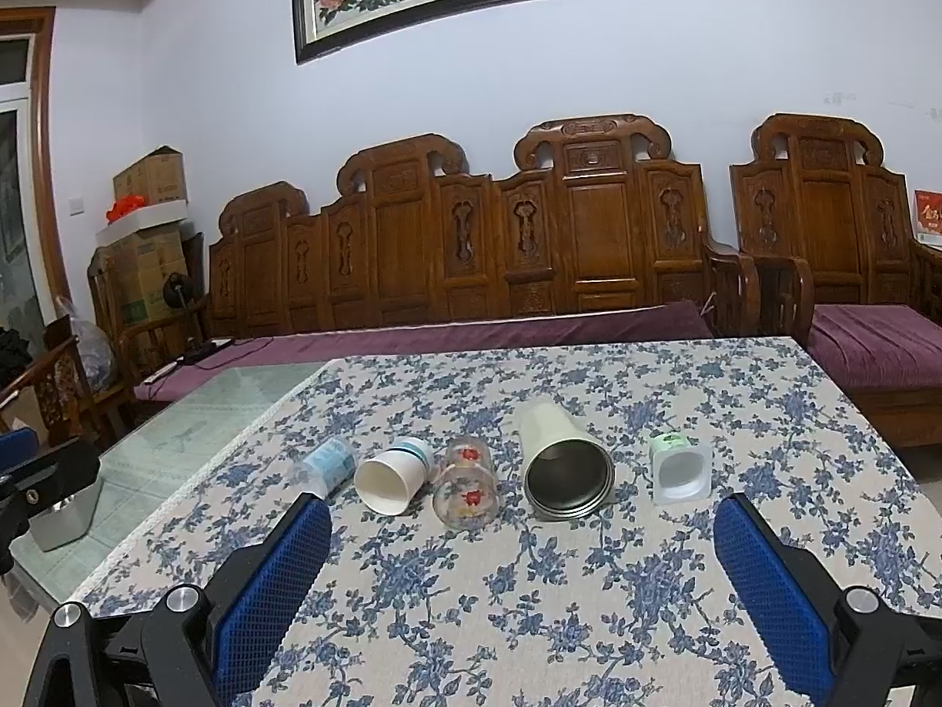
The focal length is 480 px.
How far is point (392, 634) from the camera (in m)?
0.343
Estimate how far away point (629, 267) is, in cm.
148.7
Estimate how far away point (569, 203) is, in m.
1.499
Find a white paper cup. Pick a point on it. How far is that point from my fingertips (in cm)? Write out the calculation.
Where the fingertips would meet: at (526, 498), depth ≈ 12.9 cm
White paper cup: at (390, 479), depth ≈ 48.7 cm
Forward = object depth − fingertip depth = 48.7 − 12.9 = 35.8 cm
Right of the fingertips ≈ -14.3 cm
Down from the fingertips ≈ 8.4 cm
Straight-line distance = √(forward² + right² + down²) = √(35.8² + (-14.3)² + 8.4²) = 39.5 cm
